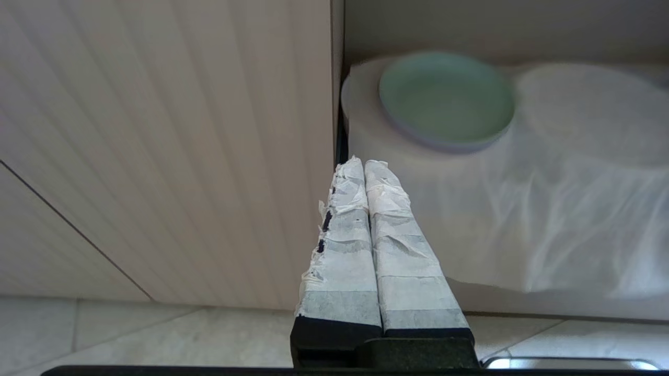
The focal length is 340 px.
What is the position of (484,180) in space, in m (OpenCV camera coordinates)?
(0.193, -0.013, 0.442)

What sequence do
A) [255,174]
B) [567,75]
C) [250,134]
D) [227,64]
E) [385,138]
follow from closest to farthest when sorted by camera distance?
[227,64] → [250,134] → [255,174] → [385,138] → [567,75]

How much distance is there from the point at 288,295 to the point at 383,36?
0.53 metres

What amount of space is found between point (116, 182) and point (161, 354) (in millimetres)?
505

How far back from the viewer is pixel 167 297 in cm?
70.3

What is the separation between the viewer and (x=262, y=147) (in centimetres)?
35.4

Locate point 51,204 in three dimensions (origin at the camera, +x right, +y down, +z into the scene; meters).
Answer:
(-0.386, 0.019, 0.459)

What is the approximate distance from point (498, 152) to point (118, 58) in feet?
1.45

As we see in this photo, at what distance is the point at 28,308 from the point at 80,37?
2.765ft

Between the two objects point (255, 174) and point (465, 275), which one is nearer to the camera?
point (255, 174)

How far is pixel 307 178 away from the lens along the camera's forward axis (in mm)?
391

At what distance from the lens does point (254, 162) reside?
0.37 meters

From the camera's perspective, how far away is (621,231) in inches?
18.44

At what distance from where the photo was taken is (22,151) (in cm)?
38.0

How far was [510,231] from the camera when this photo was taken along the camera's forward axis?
18.67 inches

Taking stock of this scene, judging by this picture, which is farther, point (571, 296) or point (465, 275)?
point (571, 296)

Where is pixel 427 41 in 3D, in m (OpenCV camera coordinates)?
(0.174, -0.281, 0.641)

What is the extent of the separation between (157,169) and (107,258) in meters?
0.30

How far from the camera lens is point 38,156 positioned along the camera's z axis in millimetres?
387

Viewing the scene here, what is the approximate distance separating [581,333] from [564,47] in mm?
619

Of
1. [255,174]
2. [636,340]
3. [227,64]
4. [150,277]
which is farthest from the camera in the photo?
[636,340]

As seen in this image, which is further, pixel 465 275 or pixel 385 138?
pixel 465 275

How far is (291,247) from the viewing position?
0.52 m
